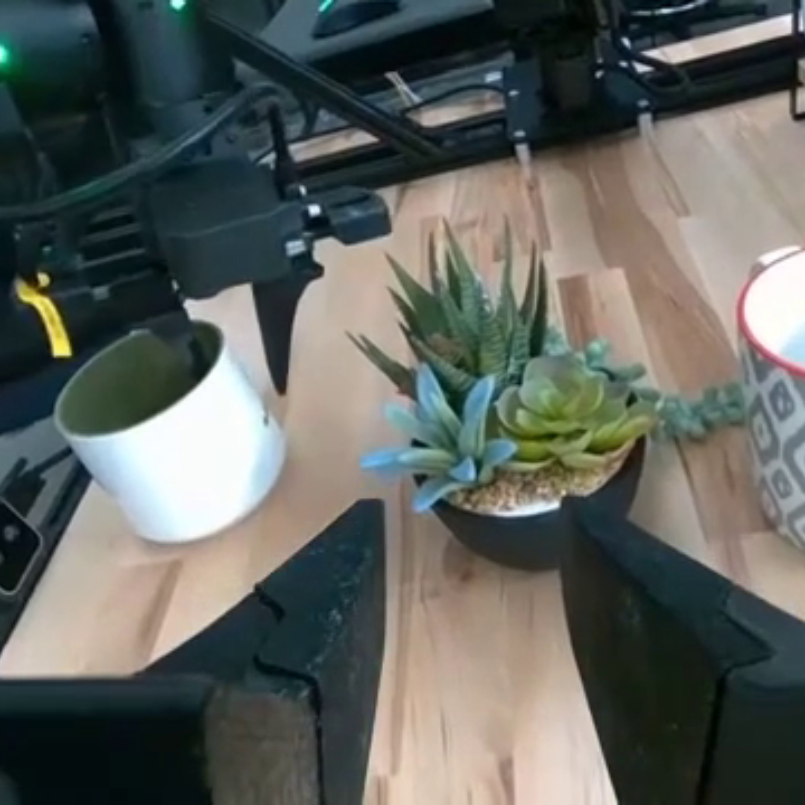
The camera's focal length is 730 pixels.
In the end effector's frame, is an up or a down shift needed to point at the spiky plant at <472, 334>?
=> It's down.
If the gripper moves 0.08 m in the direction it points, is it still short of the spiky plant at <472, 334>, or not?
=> yes
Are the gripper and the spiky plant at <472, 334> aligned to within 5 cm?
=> yes
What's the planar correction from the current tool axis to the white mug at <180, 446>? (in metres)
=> You'd move 0.124 m to the left and 0.089 m down.
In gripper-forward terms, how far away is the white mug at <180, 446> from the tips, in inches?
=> Estimated 9.1 in.
